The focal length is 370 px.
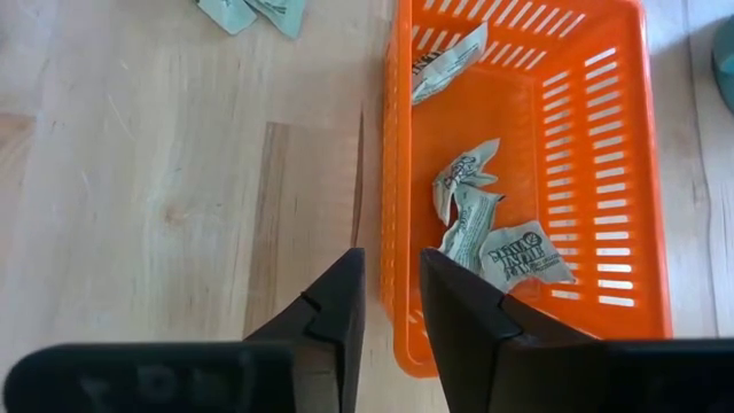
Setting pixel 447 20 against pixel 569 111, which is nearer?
pixel 447 20

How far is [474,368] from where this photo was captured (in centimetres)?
6.9

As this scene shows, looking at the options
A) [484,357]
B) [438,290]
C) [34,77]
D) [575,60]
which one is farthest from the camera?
[575,60]

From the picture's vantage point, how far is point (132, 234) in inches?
5.78

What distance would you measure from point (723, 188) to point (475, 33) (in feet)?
0.681

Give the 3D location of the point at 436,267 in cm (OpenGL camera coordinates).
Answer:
(1.8, -1.6, -9.2)

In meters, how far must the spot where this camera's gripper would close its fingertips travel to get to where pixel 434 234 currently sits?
0.073

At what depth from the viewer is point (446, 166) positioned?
0.183 meters

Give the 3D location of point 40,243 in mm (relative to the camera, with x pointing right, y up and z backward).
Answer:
(-121, -15, -138)

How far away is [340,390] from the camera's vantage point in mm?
63

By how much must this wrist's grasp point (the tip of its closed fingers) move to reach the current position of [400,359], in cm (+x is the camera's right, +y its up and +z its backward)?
(0.0, -2.8, -0.2)

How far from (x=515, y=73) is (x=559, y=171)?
0.058 meters

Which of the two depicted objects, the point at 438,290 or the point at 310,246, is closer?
the point at 438,290

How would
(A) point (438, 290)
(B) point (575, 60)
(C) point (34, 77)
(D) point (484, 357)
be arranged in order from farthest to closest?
(B) point (575, 60)
(C) point (34, 77)
(A) point (438, 290)
(D) point (484, 357)

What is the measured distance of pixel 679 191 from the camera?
22.8 cm

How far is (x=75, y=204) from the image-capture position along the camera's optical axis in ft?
0.469

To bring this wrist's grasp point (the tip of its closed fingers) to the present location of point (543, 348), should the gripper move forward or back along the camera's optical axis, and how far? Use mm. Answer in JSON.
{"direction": "back", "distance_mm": 62}

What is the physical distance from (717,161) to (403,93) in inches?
9.68

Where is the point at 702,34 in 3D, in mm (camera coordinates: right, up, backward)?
(231, 116, -253)

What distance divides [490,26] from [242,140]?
124 millimetres

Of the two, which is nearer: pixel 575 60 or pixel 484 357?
pixel 484 357

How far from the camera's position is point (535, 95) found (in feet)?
0.669

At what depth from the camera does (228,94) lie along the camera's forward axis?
0.164 metres

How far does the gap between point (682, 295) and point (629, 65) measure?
0.146 meters

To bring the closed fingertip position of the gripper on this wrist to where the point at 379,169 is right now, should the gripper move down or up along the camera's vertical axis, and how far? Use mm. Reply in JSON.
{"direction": "up", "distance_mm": 35}

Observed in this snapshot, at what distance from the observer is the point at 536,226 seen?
182mm

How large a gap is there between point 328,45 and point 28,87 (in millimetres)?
123
